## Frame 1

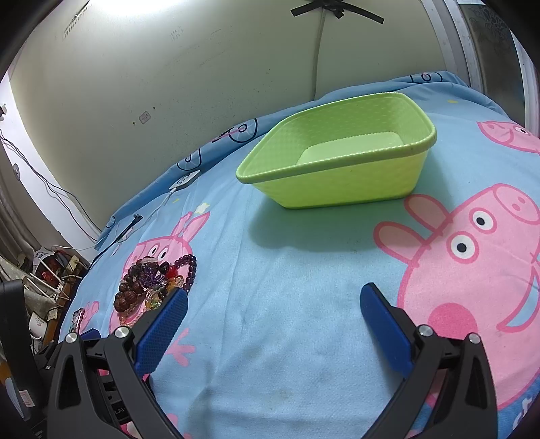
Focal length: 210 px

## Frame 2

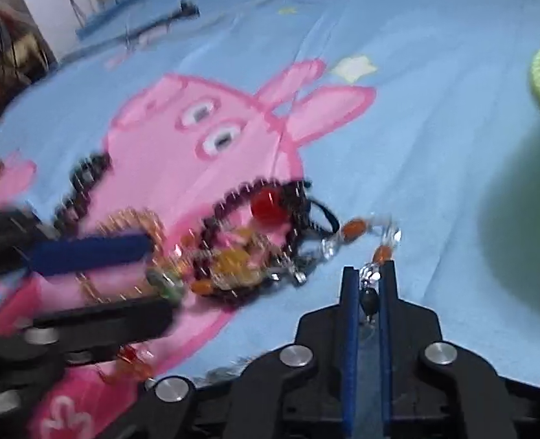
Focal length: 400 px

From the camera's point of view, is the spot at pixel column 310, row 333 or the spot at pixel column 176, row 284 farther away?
The spot at pixel column 176, row 284

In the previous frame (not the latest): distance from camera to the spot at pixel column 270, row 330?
122 millimetres

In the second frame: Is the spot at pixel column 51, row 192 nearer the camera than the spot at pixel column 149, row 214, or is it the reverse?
The spot at pixel column 149, row 214

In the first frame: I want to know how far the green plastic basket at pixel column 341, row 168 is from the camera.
126 millimetres

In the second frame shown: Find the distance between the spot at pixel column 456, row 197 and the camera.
143 millimetres

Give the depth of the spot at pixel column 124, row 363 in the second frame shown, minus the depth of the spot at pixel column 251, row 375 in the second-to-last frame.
54 millimetres

